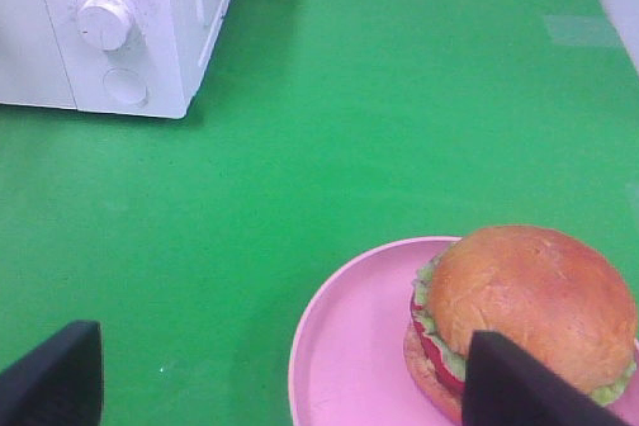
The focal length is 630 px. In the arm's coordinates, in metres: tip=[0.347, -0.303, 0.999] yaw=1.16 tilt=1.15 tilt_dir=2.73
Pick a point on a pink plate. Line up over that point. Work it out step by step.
Pink plate: at (353, 419)
Going straight down, the gripper lands: below the image
Offset right in the image ~ 0.044 m
Offset up in the image ~ 0.114 m
Image right, in the arm's axes = (cos(yaw), sin(yaw)) = (cos(1.16), sin(1.16)) = (0.399, 0.917)
Image up, in the arm's axes = (-sin(yaw), cos(yaw)) = (-0.917, 0.399)
Move = offset right * image right + offset up * image up = 0.044 * (0.399, 0.917) + 0.114 * (-0.917, 0.399) = (-0.087, 0.086) m
New position = tip + move = (0.347, -0.303) + (-0.087, 0.086) = (0.260, -0.217) m
Distance to move = sqrt((-0.087)**2 + 0.086**2) = 0.122 m
Lined up before the move (within 0.02 m)? 0.122 >= 0.02, so no
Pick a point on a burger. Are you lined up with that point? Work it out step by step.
Burger: at (519, 317)
Going straight down, the gripper lands: below the image
Offset right in the image ~ 0.122 m
Offset up in the image ~ 0.126 m
Image right, in the arm's axes = (cos(yaw), sin(yaw)) = (cos(1.16), sin(1.16)) = (0.399, 0.917)
Image up, in the arm's axes = (-sin(yaw), cos(yaw)) = (-0.917, 0.399)
Move = offset right * image right + offset up * image up = 0.122 * (0.399, 0.917) + 0.126 * (-0.917, 0.399) = (-0.067, 0.162) m
New position = tip + move = (0.347, -0.303) + (-0.067, 0.162) = (0.280, -0.141) m
Distance to move = sqrt((-0.067)**2 + 0.162**2) = 0.175 m
Lined up (within 0.02 m)? 0.175 >= 0.02, so no
